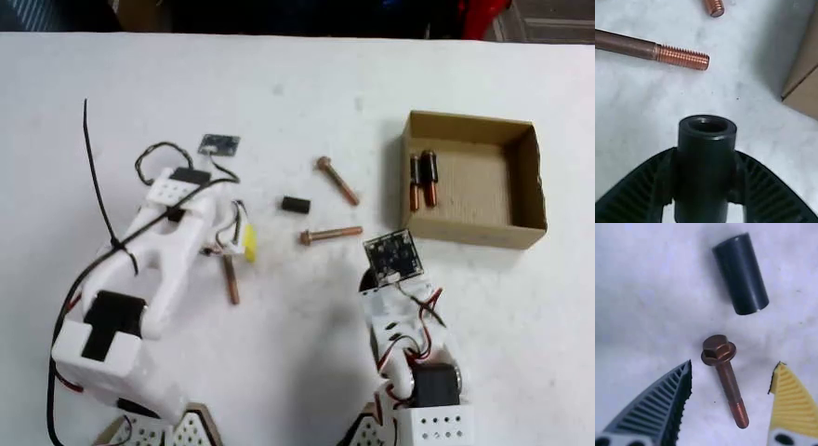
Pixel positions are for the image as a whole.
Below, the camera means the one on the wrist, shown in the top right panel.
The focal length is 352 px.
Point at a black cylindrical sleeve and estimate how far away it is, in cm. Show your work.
Location: (705, 181)
Endpoints: (675, 172), (737, 175)
Size in pixels = √((737 − 675)² + (175 − 172)²) = 62 px
Physical size ≈ 2.2 cm
Depth = focal length × physical size ÷ size in pixels = 352 × 2.2 ÷ 62 = 12.5 cm
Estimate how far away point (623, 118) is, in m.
0.170
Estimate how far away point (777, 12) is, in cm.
21.4
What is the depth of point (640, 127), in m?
0.170
